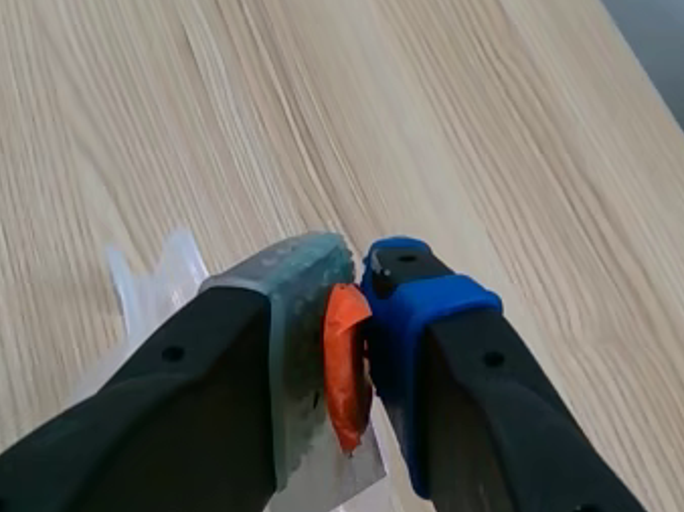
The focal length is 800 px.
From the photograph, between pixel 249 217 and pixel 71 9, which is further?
pixel 71 9

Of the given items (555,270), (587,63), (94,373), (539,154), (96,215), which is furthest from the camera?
(587,63)

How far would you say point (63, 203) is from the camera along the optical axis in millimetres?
350

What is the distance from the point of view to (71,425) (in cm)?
7.8

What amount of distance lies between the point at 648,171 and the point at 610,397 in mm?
140

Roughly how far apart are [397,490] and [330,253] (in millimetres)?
215

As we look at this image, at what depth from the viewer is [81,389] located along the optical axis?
1.032ft

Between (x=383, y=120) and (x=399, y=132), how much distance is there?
0.01 meters

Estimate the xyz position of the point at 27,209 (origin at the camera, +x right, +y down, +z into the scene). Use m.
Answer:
(-0.130, -0.020, 0.346)

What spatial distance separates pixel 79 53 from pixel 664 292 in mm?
308

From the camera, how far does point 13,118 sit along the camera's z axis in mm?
365

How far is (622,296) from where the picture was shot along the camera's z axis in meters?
0.38

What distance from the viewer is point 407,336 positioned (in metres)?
0.10

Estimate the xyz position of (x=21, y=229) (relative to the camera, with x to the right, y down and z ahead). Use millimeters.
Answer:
(-131, -11, 341)

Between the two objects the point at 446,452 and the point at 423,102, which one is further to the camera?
the point at 423,102

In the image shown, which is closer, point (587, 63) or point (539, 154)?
point (539, 154)

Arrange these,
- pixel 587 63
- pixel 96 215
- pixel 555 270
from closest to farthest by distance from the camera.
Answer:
pixel 96 215 → pixel 555 270 → pixel 587 63

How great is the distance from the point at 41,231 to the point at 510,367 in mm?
292

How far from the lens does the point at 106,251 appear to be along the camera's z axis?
343 millimetres

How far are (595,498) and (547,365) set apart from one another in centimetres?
29.9

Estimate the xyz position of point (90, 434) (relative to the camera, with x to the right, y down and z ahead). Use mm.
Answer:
(-23, 17, 77)

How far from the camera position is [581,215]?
15.77 inches

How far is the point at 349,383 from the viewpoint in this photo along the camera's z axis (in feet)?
0.37
